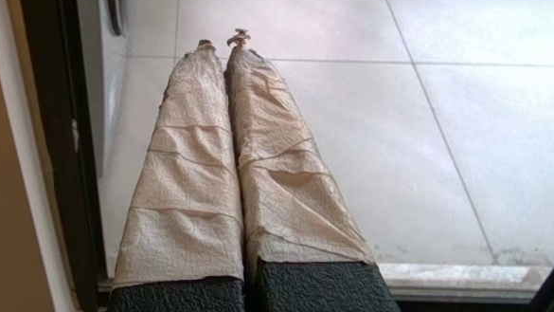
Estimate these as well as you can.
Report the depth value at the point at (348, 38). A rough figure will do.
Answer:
About 1.6 m.
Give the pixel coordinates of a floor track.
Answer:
(471, 310)
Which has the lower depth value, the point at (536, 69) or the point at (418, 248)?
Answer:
The point at (418, 248).
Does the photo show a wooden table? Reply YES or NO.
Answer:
NO.
